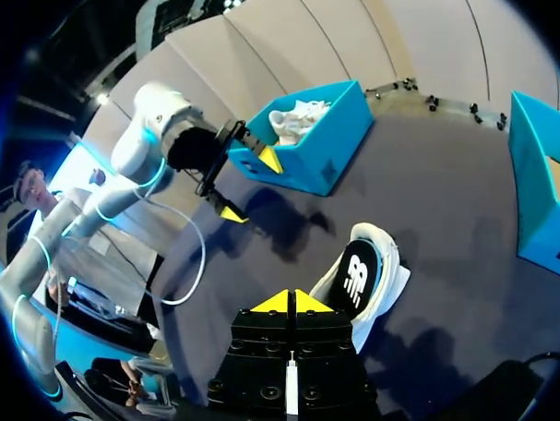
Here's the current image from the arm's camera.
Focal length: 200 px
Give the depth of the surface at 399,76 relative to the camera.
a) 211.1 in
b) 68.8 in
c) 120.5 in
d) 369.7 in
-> b)
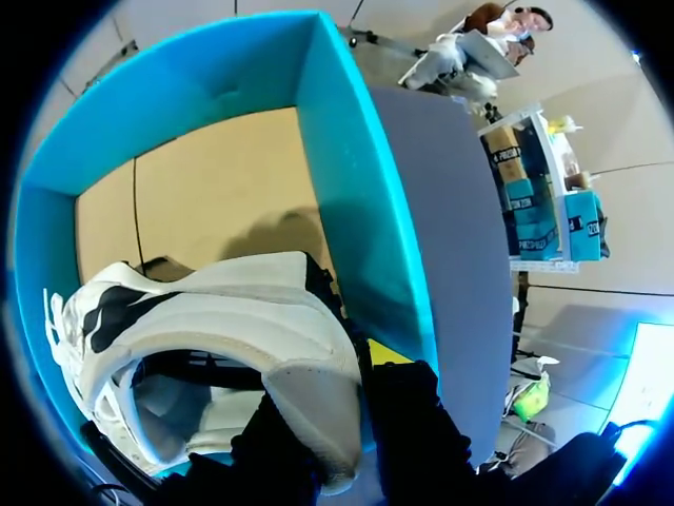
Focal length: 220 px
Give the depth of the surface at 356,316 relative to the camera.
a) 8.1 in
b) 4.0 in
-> a)
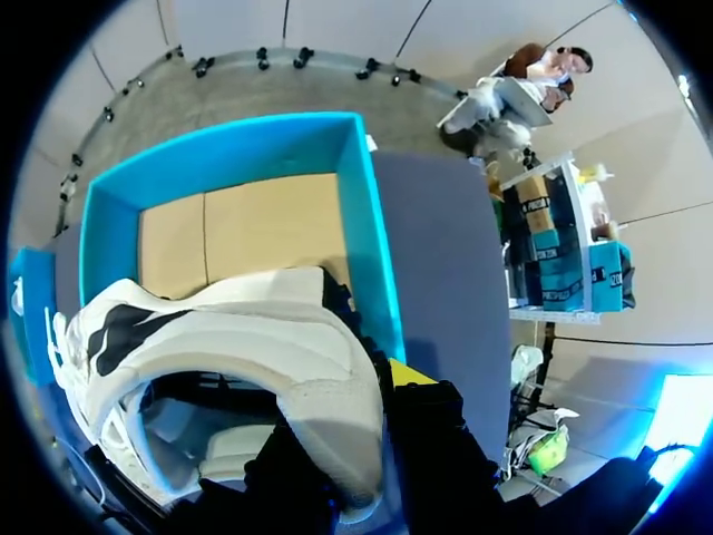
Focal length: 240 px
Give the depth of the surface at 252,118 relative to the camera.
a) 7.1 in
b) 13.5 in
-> a)
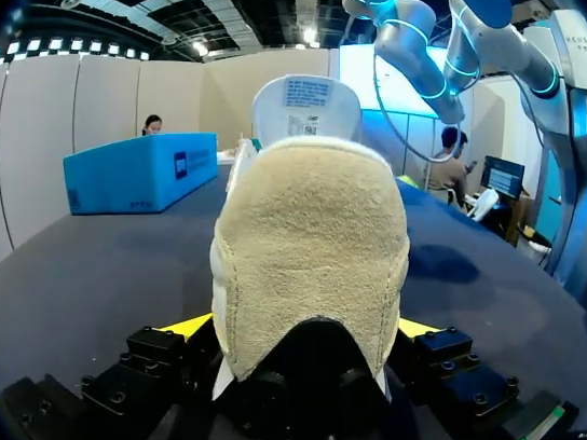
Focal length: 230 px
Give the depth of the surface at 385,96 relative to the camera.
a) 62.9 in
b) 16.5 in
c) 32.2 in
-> a)
